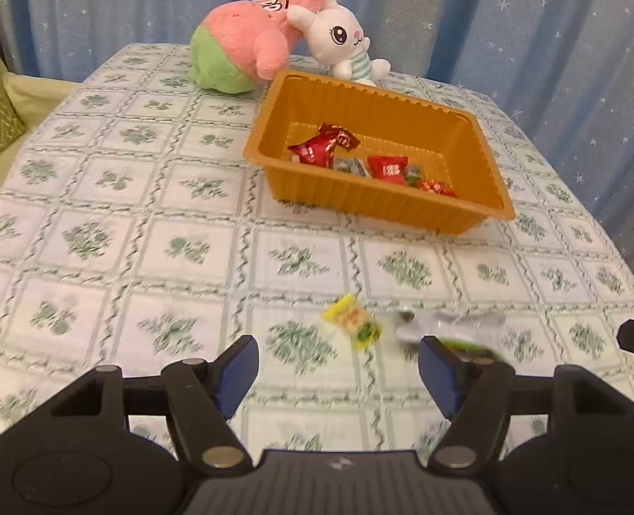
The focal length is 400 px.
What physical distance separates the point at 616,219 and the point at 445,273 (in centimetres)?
105.9

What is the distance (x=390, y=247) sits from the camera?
0.384m

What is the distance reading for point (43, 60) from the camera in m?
0.944

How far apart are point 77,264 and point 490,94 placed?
89.0cm

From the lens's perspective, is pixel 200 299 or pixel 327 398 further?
pixel 200 299

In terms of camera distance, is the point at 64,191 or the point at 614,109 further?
the point at 614,109

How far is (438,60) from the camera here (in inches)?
31.32

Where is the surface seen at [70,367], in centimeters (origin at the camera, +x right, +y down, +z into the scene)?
(-18.0, 8.1, 24.0)

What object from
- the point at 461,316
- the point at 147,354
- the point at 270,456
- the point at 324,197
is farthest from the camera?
the point at 324,197

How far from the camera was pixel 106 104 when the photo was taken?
1.560 ft

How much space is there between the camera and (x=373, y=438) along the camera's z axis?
0.252 meters

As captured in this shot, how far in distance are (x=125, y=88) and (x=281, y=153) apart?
0.292 m

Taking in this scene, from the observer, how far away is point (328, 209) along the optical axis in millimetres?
408

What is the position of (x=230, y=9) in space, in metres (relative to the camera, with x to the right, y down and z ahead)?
(-0.128, -0.350, 0.475)

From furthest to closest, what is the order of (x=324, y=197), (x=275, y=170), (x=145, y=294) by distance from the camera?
1. (x=324, y=197)
2. (x=275, y=170)
3. (x=145, y=294)

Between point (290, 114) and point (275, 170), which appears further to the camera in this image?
point (290, 114)

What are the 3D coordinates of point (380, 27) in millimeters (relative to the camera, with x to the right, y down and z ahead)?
(129, -483, 728)

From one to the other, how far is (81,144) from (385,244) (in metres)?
0.371

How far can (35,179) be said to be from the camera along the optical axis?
0.351 meters

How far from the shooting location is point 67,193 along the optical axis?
1.155 ft

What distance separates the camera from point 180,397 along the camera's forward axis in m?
0.081

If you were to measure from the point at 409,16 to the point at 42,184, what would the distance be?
70.6cm

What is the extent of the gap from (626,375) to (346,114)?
464 mm
